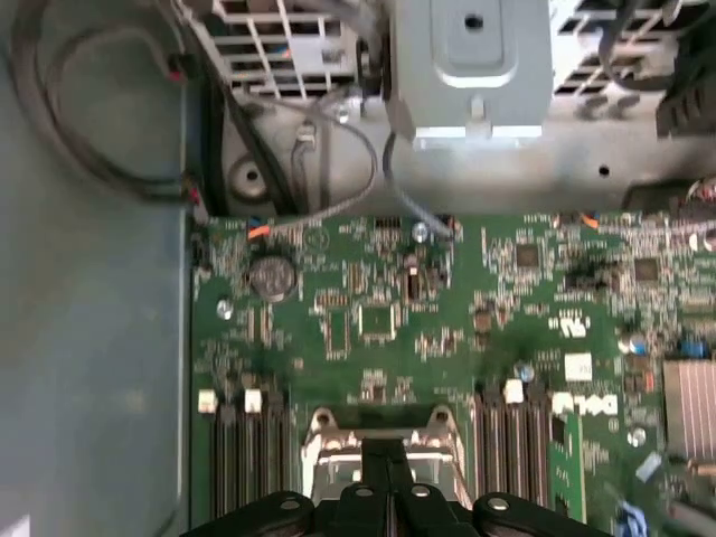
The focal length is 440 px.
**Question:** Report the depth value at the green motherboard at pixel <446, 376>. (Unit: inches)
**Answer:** About 8.3 in.

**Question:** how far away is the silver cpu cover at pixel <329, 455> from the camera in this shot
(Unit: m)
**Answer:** Depth: 0.201 m.

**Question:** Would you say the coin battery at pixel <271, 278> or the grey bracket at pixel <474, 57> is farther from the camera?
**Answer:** The farther one is the coin battery.

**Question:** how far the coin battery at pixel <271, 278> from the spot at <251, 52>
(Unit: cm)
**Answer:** Straight line: 9.8 cm.

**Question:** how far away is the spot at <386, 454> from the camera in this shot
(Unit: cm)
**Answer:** 13.8 cm.

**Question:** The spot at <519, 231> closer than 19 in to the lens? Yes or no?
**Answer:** yes

